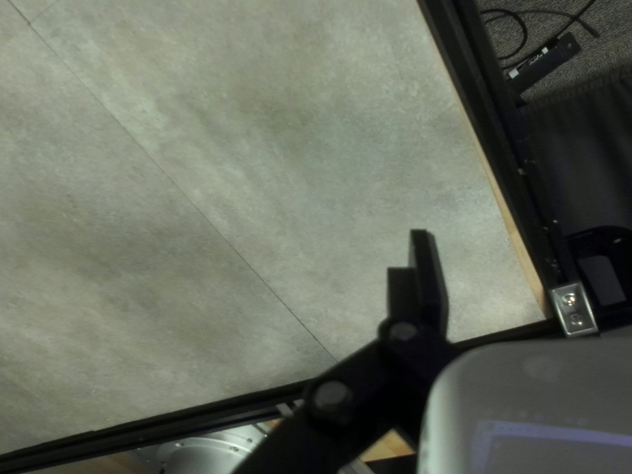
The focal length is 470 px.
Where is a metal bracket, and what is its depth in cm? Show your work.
Location: (573, 308)
Endpoints: (558, 316), (590, 305)
Size in pixels = √((590 − 558)² + (316 − 305)²) = 34 px
True size ≈ 2.0 cm
Depth = focal length × true size ÷ size in pixels = 470 × 2.0 ÷ 34 = 27.6 cm
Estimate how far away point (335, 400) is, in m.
0.10
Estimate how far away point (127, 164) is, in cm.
26.7
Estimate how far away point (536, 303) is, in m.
0.31
